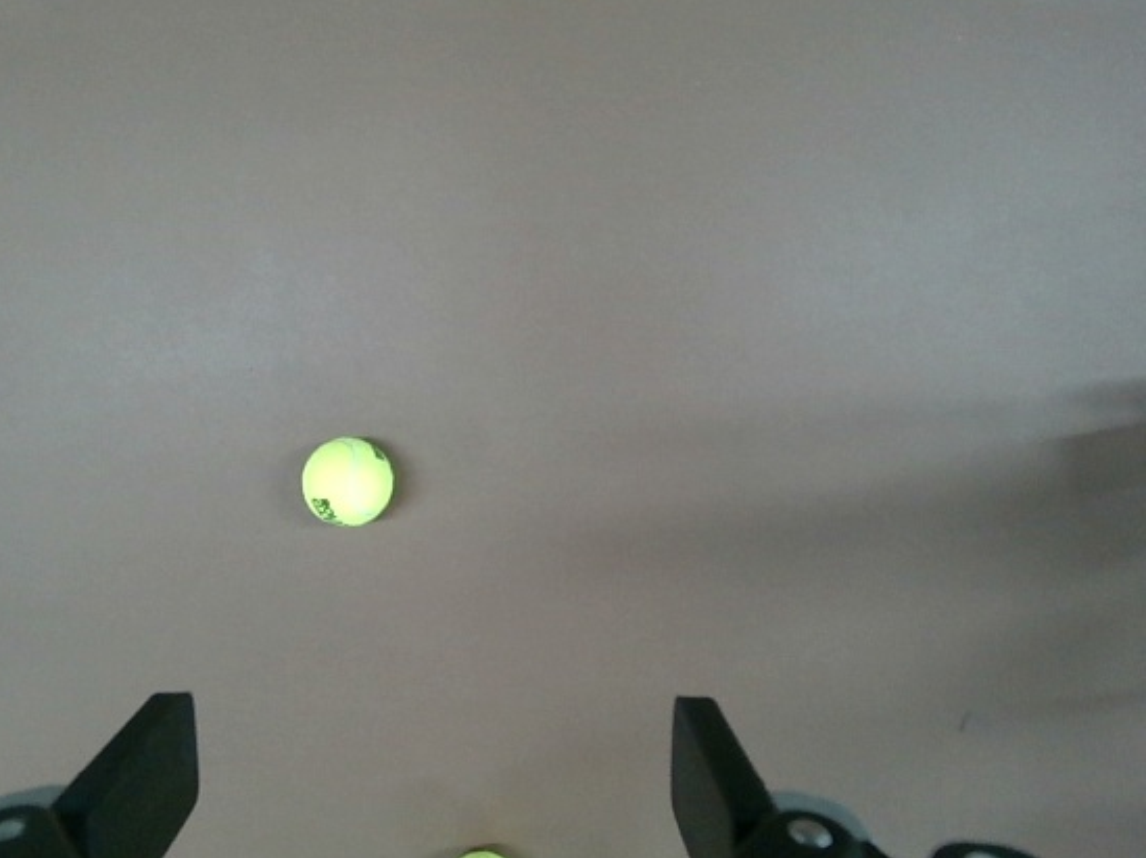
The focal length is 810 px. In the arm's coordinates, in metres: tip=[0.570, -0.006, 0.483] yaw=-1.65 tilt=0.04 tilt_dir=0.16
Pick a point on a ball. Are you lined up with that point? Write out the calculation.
Ball: pixel (345, 479)
Going straight down, the gripper lands at: (479, 486)
Error right in the image: about -0.097 m
Error up in the image: about 0.013 m
Image right, in the arm's axes = (cos(yaw), sin(yaw)) = (cos(-1.65), sin(-1.65)) = (-0.079, -0.997)
Image up, in the arm's axes = (-sin(yaw), cos(yaw)) = (0.997, -0.079)
Move = error right * image right + error up * image up = -0.097 * (-0.079, -0.997) + 0.013 * (0.997, -0.079) = (0.021, 0.096) m
Goal = tip + move = (0.570, -0.006) + (0.021, 0.096) = (0.591, 0.090) m
Length of the move = sqrt(0.021^2 + 0.096^2) = 0.098 m
Lined up (within 0.02 m)? 0.098 >= 0.02, so no
